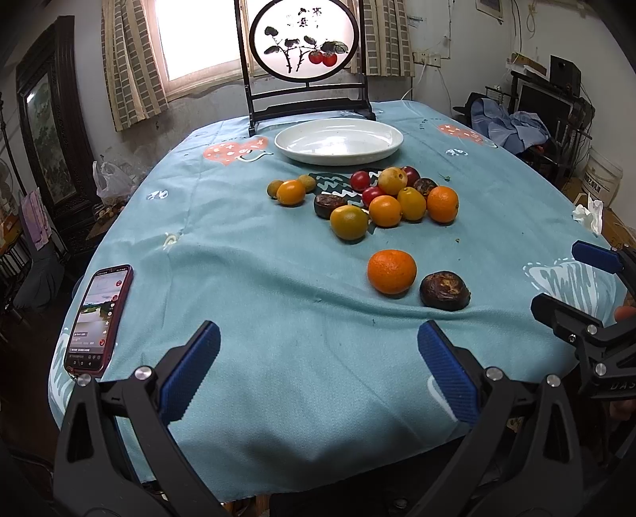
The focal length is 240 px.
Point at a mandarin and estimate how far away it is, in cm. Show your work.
Location: (392, 271)
Edge pixels: (391, 249), (391, 295)
Size in the image = 295 − 249 = 46 px
Actual size ≈ 4.0 cm
Distance from the camera = focal length × actual size ÷ size in the image = 240 × 4.0 ÷ 46 = 20.9 cm
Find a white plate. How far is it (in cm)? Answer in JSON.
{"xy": [338, 140], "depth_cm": 48.8}
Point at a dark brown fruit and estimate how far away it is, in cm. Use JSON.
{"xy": [445, 290], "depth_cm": 18.2}
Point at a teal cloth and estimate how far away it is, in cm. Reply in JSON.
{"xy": [278, 302], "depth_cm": 21.3}
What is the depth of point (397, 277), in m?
0.20
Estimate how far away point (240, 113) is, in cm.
112.5
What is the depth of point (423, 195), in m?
0.29
